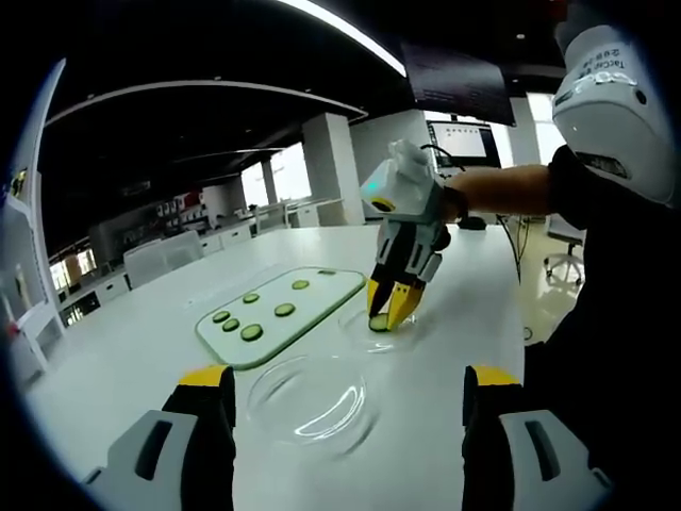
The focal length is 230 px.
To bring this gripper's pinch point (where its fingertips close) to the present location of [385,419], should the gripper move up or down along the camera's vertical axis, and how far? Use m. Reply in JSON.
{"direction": "down", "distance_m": 0.078}

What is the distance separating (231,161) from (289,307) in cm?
646.1

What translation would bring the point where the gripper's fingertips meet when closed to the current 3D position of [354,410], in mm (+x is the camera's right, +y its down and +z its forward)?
(8, 78, 37)

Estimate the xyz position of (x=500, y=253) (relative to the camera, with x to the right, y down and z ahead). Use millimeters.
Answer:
(335, -13, 413)

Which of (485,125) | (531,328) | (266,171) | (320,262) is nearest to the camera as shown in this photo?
(320,262)

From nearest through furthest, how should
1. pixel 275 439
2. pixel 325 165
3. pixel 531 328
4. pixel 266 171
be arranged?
pixel 275 439
pixel 531 328
pixel 325 165
pixel 266 171

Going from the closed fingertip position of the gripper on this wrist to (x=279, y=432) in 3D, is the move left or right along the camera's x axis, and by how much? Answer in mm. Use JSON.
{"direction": "left", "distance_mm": 55}

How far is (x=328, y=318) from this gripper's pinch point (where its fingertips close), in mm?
191

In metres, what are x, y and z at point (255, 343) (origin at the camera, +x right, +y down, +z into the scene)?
(-0.120, 0.109, 0.263)

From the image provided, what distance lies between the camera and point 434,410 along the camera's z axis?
0.143 metres

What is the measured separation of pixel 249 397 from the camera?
0.597 feet

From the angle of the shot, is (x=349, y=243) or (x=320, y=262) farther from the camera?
(x=349, y=243)

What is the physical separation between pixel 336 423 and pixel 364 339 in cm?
11.7

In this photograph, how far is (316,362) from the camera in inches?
8.97

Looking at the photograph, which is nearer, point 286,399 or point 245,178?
point 286,399

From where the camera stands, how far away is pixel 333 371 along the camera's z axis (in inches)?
8.38

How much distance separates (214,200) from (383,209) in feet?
21.538

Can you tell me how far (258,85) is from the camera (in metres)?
2.265

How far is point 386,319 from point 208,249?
8.577 ft

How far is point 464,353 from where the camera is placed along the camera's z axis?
7.68 inches

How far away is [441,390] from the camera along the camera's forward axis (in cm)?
16.2

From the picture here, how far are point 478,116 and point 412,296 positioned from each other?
0.934m

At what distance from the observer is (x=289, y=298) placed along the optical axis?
0.380m

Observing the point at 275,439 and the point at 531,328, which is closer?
the point at 275,439

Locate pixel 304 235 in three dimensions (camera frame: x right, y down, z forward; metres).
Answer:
(-0.189, -0.105, 0.975)

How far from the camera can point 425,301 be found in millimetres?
308

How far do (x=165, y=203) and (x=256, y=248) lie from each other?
223.82 inches
